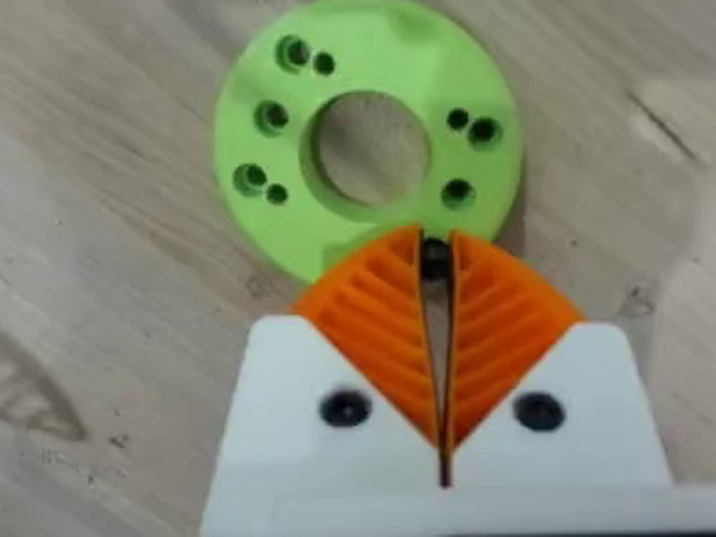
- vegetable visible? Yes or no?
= no
- Point to the green disc, then give the depth in inches.
= (280, 136), 8 in
